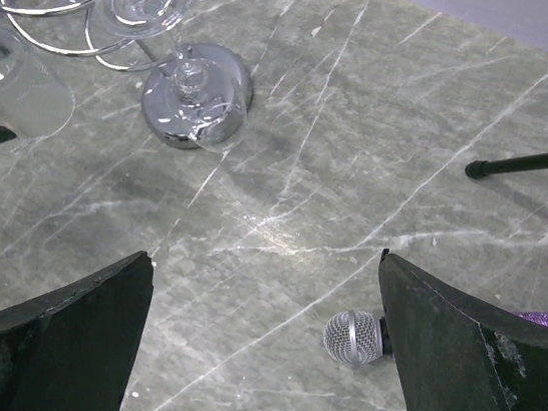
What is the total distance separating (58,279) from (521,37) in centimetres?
62.1

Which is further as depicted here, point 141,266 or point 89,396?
point 141,266

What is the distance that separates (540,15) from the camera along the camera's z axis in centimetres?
43.9

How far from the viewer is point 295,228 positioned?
1.444 feet

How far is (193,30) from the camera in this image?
0.562m

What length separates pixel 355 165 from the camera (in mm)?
446

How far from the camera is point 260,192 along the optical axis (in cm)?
46.3

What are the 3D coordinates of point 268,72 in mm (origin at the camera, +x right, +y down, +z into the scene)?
(-7, -171, 512)

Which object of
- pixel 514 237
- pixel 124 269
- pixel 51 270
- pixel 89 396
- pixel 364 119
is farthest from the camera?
pixel 51 270

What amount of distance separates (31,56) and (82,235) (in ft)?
0.791

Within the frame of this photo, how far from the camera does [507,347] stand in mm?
66

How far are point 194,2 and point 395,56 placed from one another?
1.000 ft

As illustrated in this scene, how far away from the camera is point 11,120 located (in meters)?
0.345

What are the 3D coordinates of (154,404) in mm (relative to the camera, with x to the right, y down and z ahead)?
(-128, 213, 416)

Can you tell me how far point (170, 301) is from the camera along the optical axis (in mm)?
448

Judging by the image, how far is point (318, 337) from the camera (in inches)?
15.73

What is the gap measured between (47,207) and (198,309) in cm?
26.2

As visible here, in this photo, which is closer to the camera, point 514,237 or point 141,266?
point 141,266

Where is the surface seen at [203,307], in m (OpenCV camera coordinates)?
(-0.078, 0.113, 0.437)

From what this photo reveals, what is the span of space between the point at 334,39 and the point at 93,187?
0.366 metres

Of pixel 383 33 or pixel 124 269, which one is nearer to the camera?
pixel 124 269

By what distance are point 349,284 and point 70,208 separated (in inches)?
14.59

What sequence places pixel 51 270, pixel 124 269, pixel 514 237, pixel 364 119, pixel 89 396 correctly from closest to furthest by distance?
pixel 89 396 < pixel 124 269 < pixel 514 237 < pixel 364 119 < pixel 51 270
